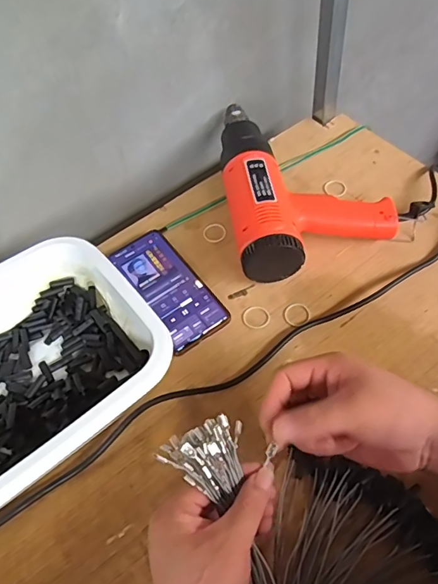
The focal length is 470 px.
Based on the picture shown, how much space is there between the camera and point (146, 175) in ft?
2.151

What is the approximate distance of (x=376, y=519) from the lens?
37.8cm

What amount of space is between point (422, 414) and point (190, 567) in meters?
0.194

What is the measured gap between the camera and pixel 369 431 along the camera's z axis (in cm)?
33.4

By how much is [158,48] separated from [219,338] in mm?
352

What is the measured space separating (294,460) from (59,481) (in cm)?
22.3

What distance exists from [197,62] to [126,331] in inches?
14.35

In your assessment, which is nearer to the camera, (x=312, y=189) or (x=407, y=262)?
(x=407, y=262)

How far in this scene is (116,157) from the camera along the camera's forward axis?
61.1cm

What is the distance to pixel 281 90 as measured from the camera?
724 millimetres

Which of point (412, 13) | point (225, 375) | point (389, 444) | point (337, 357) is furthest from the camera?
point (412, 13)

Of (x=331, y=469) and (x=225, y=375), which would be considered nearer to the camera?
(x=331, y=469)

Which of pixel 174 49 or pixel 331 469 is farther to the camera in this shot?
pixel 174 49

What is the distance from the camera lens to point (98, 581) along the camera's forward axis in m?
0.395

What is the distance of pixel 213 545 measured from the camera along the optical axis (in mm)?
307

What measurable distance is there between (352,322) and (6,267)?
14.77 inches

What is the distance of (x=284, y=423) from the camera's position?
34.6cm

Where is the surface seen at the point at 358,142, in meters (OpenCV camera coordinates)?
(0.199, -0.213, 0.657)

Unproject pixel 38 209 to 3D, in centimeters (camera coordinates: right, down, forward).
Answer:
(-22.3, -10.2, 59.1)

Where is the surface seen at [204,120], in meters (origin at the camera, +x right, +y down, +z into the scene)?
(-0.020, -0.245, 0.673)

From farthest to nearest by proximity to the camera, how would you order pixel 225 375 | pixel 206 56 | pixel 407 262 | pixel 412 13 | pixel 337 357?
pixel 412 13 → pixel 206 56 → pixel 407 262 → pixel 225 375 → pixel 337 357

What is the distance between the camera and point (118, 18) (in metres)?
0.512

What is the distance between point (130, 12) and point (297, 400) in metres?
0.445
